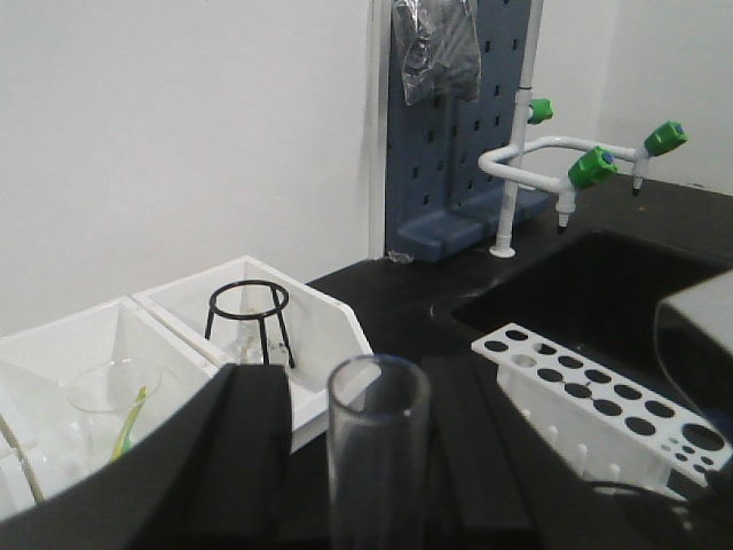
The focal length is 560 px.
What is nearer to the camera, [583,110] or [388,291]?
[388,291]

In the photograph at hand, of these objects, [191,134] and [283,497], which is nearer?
[283,497]

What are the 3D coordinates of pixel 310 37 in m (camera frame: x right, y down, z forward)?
(-0.066, -0.294, 0.782)

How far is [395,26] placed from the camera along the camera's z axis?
843mm

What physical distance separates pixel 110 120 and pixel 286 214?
0.288 m

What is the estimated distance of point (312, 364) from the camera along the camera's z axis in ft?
2.185

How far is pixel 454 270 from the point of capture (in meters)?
0.959

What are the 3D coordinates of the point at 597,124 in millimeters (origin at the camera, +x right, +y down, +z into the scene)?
(626, -336, 1514)

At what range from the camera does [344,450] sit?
98 millimetres

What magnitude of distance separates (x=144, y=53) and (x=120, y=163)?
12.4cm

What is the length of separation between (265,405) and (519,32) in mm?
1134

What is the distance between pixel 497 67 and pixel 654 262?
18.20 inches

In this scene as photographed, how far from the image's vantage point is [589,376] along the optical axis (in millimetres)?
539

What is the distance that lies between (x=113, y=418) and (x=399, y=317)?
1.391ft

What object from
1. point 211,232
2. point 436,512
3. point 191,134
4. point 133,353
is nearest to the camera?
point 436,512

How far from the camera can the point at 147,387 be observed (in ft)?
1.604

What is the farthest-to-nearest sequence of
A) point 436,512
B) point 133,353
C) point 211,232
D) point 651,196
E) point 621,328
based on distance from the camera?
point 651,196, point 621,328, point 211,232, point 133,353, point 436,512

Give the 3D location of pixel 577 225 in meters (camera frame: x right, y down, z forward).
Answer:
(0.442, -0.054, 1.160)

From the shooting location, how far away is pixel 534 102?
3.081ft

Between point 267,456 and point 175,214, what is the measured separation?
666mm

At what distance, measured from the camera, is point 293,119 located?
0.802 metres

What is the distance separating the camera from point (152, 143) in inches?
26.22

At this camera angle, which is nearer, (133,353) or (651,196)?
(133,353)
